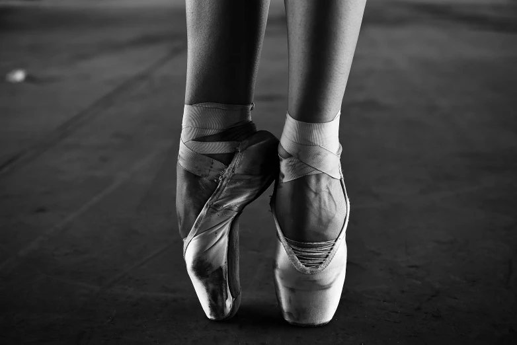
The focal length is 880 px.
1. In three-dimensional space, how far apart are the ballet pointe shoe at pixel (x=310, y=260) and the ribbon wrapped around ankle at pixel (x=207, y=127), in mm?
Looks like 178 mm.
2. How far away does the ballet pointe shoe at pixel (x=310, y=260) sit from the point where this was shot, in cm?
92.4 cm, roughly.
